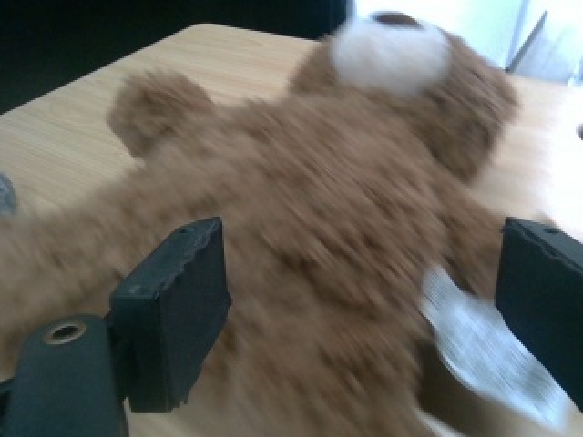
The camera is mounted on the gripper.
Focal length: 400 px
The surface at <37, 150> or the surface at <206, 232>, which one's closer? Reply in plain English.
Answer: That's the surface at <206, 232>.
The surface at <516, 84> or the surface at <175, 39>, which one's closer? Reply in plain English.
Answer: That's the surface at <516, 84>.
The surface at <20, 135> or the surface at <554, 91>, which one's closer? Reply in plain English.
Answer: That's the surface at <554, 91>.
Estimate depth: the surface at <567, 304>. Reply in plain English.
Answer: That's 7.0 centimeters.
